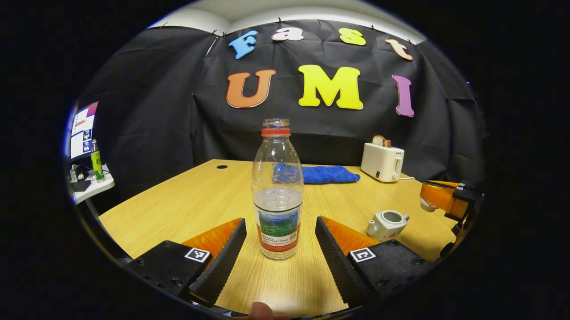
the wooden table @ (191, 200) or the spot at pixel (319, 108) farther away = spot at pixel (319, 108)
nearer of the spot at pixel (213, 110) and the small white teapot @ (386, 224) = small white teapot @ (386, 224)
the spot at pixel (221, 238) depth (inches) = 3.8
